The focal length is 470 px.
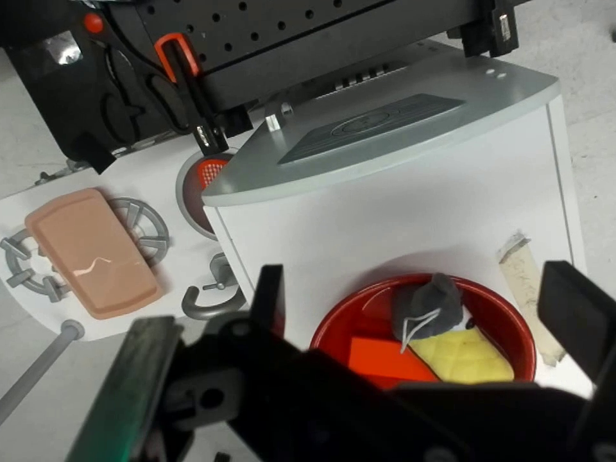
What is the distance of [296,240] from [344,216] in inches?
1.66

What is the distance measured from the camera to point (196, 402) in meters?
0.111

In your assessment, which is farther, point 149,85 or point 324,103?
point 324,103

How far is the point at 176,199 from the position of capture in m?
0.784

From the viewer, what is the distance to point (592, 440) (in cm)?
7.2

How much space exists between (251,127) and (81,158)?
0.178 meters

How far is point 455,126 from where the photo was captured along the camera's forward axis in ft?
0.897

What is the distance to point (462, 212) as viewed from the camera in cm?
33.6

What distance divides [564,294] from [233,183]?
24.7cm

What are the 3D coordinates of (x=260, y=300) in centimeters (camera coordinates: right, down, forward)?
(-1.3, 1.9, 13.3)

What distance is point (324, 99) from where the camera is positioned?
1.854ft

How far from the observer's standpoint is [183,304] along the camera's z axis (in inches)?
27.48

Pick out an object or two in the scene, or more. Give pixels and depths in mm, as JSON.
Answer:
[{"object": "bear plush toy", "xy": [432, 304], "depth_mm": 283}, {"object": "white counter", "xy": [151, 176], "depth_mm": 770}, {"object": "pink tray", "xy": [94, 250], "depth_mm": 803}]

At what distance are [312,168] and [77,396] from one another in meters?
1.641

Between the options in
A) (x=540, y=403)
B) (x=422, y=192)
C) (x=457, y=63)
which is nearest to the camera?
(x=540, y=403)

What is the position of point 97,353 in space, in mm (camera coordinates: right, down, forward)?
(-669, 393, 1537)

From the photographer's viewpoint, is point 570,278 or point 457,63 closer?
point 570,278

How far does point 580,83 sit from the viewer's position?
43.15 inches
